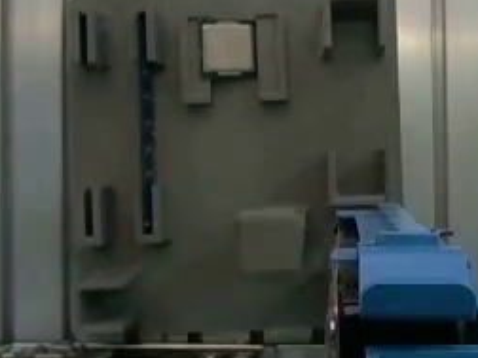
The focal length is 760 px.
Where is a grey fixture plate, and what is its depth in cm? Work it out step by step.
Pixel: (232, 154)
Edge pixels: (66, 168), (398, 158)
Apparent size = √((398 − 66)² + (168 − 158)²) = 332 px
Actual size ≈ 21.1 cm
Depth = focal length × actual size / apparent size = 760 × 21.1 / 332 = 48.3 cm
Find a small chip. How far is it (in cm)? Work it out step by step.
Pixel: (226, 48)
Edge pixels: (226, 21), (229, 74)
Apparent size = √((229 − 226)² + (74 − 21)²) = 53 px
Actual size ≈ 3.3 cm
Depth = focal length × actual size / apparent size = 760 × 3.3 / 53 = 47.3 cm
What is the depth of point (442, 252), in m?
0.132
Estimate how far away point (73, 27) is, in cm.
45.8
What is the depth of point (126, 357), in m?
0.447
